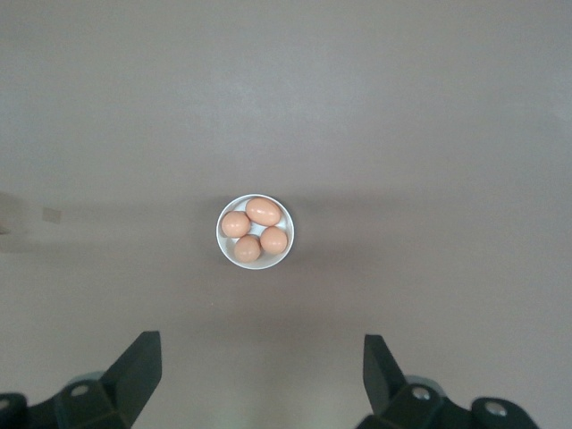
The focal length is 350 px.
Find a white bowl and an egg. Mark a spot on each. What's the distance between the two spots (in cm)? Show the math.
White bowl: pixel (266, 259), depth ≈ 55.5 cm
Egg: pixel (263, 210), depth ≈ 52.9 cm
Offset in the image plane ≈ 7.8 cm
Depth offset = 55.5 − 52.9 = 2.6 cm
Total distance = √(offset in the image plane² + depth offset²) = √(7.8² + 2.6²) = 8.2 cm
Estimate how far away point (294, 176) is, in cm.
56.4
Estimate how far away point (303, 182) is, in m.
0.57
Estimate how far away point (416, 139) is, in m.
0.56
